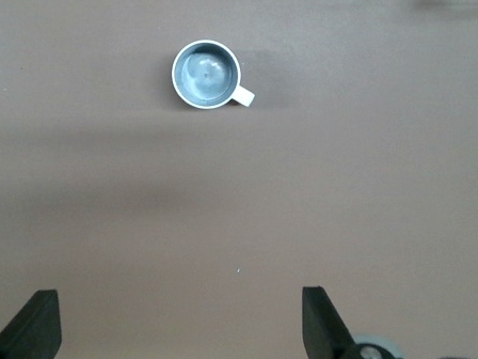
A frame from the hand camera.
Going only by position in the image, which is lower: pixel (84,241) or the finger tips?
The finger tips.
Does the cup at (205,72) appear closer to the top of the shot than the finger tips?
Yes.
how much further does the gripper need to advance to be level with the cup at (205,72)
About 0.431 m.
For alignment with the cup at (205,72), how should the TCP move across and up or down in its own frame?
0.009 m right and 0.111 m up.
